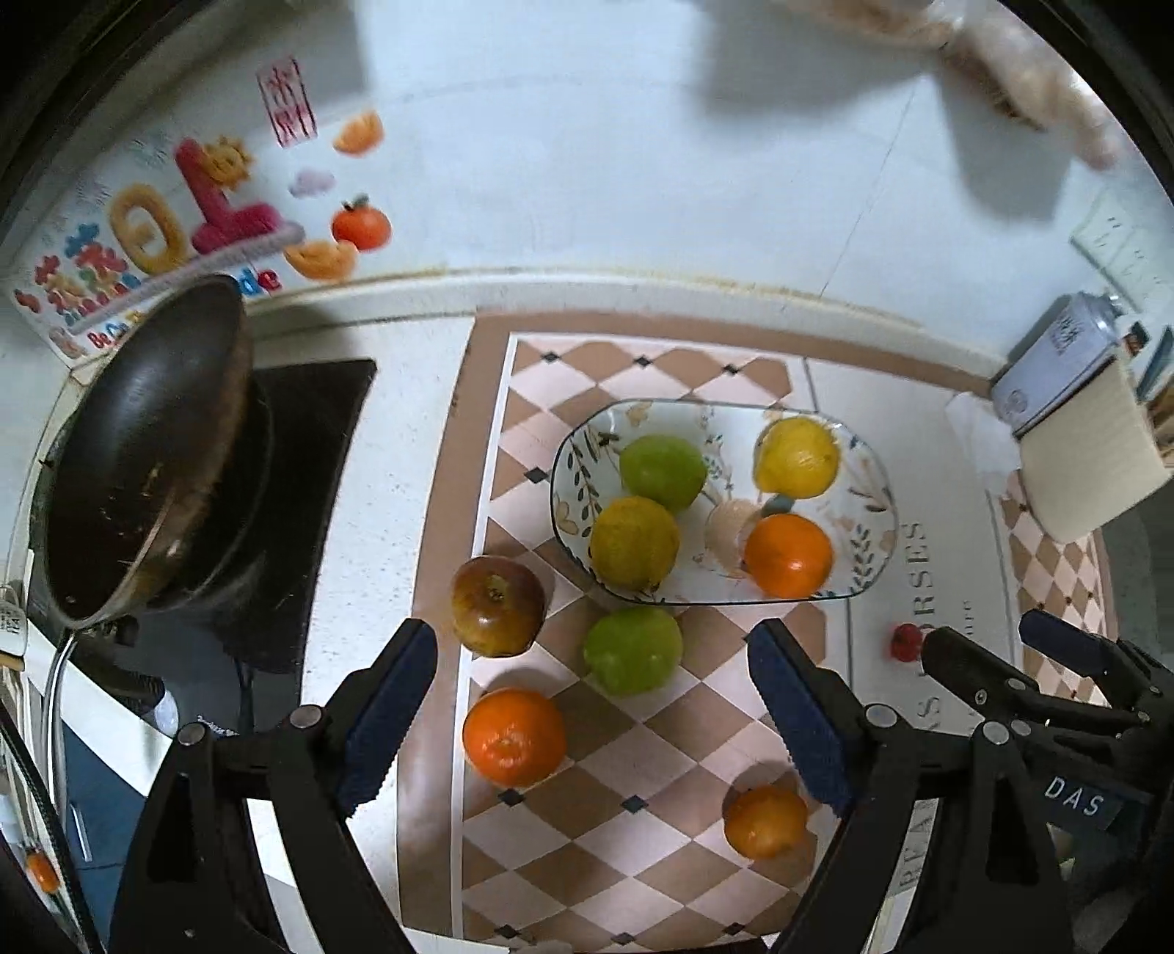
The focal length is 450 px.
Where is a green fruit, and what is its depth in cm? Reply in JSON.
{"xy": [662, 472], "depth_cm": 28.6}
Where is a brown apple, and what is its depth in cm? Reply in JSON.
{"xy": [500, 606], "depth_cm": 25.2}
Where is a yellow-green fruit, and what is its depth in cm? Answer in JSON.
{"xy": [635, 544], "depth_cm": 26.0}
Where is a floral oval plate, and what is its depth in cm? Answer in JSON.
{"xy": [874, 514], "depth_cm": 31.6}
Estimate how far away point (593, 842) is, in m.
0.240
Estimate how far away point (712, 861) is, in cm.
23.2
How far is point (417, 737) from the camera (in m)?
0.266
